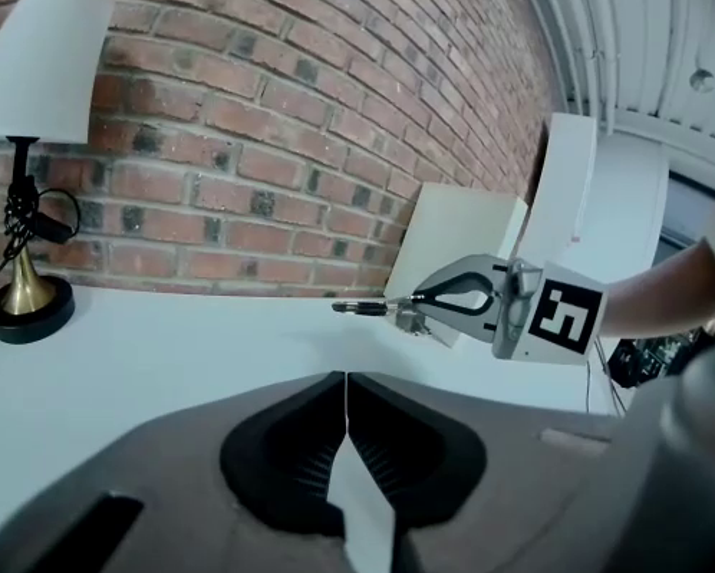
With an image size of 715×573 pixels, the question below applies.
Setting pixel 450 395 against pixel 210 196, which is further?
pixel 210 196

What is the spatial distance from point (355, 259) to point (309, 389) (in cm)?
41.2

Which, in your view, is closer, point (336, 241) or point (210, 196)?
point (210, 196)

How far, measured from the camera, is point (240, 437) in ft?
0.175

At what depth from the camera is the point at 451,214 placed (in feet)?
1.437

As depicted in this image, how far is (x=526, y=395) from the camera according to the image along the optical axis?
1.141ft

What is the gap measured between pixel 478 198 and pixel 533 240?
0.957m

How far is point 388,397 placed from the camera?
8.4 cm

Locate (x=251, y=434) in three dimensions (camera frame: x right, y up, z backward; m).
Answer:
(-0.031, -0.046, -0.055)

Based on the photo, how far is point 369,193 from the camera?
427 millimetres

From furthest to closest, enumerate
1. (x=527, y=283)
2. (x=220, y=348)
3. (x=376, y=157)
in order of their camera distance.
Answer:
(x=376, y=157) → (x=220, y=348) → (x=527, y=283)

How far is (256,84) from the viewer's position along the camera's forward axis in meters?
0.220

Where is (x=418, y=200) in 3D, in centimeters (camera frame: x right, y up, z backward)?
(15.5, 21.5, -51.0)

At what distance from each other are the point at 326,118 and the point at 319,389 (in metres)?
0.397

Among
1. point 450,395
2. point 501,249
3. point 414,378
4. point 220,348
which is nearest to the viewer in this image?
point 450,395

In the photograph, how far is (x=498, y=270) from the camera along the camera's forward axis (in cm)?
21.4

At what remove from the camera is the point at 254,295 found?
0.380 metres

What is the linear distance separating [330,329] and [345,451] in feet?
0.683

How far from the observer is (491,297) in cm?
21.7

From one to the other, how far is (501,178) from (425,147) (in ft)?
1.795

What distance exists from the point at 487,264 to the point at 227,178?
1.204 ft

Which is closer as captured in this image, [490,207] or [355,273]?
[490,207]

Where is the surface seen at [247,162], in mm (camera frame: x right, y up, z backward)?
(-165, 185, -272)
